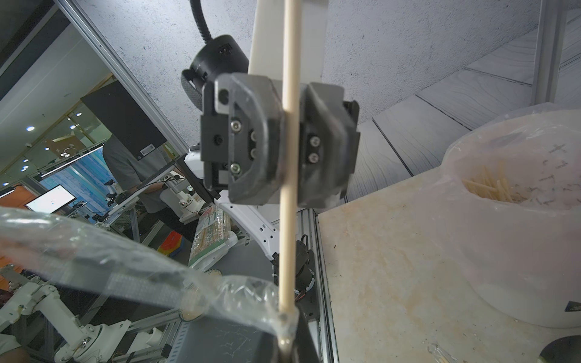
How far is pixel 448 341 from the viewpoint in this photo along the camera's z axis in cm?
34.1

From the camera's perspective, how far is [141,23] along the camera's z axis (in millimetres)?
511

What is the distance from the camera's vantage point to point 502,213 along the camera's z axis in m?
0.220

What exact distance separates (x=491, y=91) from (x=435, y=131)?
14.9 centimetres

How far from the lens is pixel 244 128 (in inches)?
4.26

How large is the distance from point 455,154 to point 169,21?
67.6cm

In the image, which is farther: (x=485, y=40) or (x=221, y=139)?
(x=485, y=40)

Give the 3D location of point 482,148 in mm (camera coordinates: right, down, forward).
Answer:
(295, -64, 307)

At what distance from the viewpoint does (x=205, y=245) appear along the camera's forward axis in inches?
30.70

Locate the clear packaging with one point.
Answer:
[125, 266]

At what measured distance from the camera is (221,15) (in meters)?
0.500

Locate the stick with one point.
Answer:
(289, 236)

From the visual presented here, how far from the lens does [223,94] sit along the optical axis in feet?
0.378

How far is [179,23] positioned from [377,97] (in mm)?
546

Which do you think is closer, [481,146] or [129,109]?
[481,146]

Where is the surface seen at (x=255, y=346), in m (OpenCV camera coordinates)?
(-0.074, 0.343, 0.489)

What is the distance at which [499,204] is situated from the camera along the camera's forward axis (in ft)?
0.727

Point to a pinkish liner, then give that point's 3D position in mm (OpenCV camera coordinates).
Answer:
(519, 220), at (243, 26, 212)

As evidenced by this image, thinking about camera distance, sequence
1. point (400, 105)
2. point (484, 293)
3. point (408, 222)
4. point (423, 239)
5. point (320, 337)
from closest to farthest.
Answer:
point (484, 293)
point (320, 337)
point (423, 239)
point (408, 222)
point (400, 105)

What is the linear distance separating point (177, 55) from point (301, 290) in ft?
2.181
